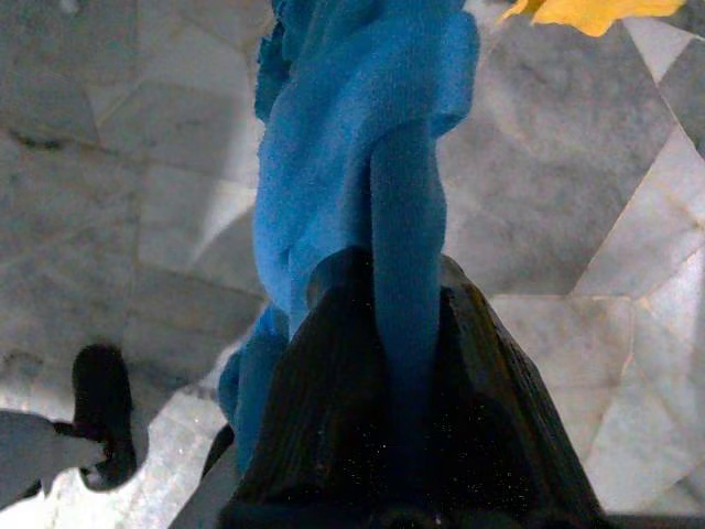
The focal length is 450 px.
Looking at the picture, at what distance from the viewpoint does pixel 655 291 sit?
2.302 feet

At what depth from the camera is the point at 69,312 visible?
2.051 feet

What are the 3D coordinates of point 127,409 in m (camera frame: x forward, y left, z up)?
(0.609, 0.309, -0.204)

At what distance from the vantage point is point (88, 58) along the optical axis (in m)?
0.666

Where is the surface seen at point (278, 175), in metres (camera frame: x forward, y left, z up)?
(0.114, 0.019, 0.022)

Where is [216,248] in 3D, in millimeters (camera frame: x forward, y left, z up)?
(645, 197, 18)

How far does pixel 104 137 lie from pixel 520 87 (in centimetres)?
64.0

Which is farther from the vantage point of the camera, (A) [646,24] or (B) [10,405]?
(A) [646,24]

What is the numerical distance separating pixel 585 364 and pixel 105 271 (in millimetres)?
732

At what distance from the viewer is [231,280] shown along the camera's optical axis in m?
0.641

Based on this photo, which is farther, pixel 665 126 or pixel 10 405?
pixel 665 126

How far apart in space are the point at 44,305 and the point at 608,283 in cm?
84.0

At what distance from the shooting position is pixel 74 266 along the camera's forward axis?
63.2cm

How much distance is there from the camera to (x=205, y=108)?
667mm

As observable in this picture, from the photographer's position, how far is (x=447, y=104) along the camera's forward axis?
0.077 meters

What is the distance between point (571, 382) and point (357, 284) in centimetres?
72.4

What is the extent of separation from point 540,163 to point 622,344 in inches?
12.26

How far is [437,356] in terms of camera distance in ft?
0.209

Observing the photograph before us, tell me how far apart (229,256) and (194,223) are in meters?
0.071

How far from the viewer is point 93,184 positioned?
0.646 m

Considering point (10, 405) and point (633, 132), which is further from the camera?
point (633, 132)
